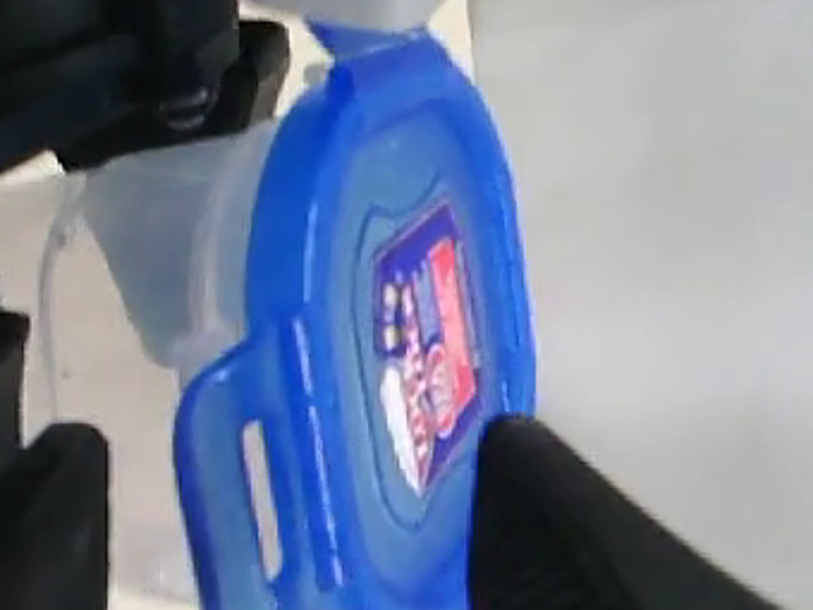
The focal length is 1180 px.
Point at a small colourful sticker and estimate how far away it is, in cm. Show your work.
Pixel: (426, 331)
Edge pixels: (416, 223), (438, 473)
Span in the image = sqrt((438 - 416)**2 + (473 - 223)**2) = 251 px
Physical span ~ 3.8 cm
Distance from the camera = focal length * physical span / span in the image = 1180 * 3.8 / 251 = 17.9 cm
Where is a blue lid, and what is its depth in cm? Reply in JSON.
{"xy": [383, 350], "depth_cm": 16.3}
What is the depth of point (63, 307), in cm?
17.3
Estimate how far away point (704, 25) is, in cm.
54.2
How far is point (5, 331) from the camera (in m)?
0.155
